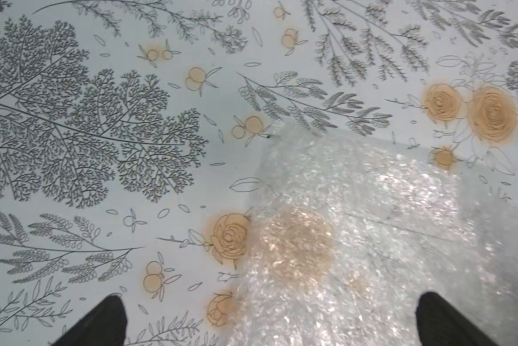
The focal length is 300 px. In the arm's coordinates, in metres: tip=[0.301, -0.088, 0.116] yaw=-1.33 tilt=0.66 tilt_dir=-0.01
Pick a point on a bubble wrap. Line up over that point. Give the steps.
Bubble wrap: at (371, 230)
Going straight down, the gripper lands at: (238, 250)
Gap right in the image: about 0.088 m
Gap up in the image: about 0.009 m
Image right, in the arm's axes = (cos(yaw), sin(yaw)) = (cos(-1.33), sin(-1.33)) = (0.238, -0.971)
Image up, in the arm's axes = (-sin(yaw), cos(yaw)) = (0.971, 0.238)
Move = gap right * image right + gap up * image up = 0.088 * (0.238, -0.971) + 0.009 * (0.971, 0.238) = (0.030, -0.083) m
New position = tip + move = (0.301, -0.088) + (0.030, -0.083) = (0.331, -0.171) m
Length of the move = sqrt(0.030^2 + (-0.083)^2) = 0.088 m
Already lined up (within 0.02 m)? 0.088 >= 0.02, so no
